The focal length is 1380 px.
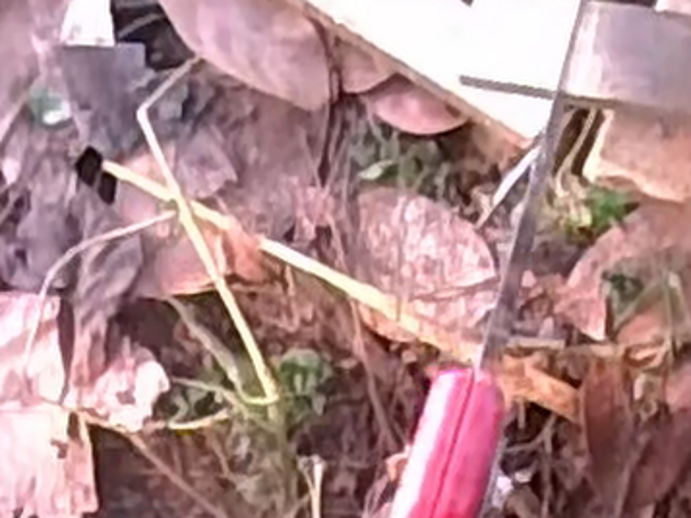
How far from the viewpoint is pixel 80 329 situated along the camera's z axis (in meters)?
0.500

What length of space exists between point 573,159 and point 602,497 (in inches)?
4.79

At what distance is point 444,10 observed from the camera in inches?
19.92

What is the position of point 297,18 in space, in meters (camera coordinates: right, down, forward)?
(-0.018, -0.089, 0.515)

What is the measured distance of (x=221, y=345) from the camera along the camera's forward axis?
19.74 inches

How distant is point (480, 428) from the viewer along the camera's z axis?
12.38 inches

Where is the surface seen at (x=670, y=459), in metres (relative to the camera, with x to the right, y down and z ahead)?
(0.114, 0.070, 0.486)

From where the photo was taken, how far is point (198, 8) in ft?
1.646

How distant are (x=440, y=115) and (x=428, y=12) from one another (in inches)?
1.47

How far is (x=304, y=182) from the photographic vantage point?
1.698 ft

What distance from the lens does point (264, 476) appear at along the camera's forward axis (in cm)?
48.4

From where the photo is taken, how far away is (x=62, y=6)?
1.723ft

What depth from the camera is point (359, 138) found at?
1.684ft

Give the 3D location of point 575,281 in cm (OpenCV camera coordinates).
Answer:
(7.9, 0.8, 47.7)
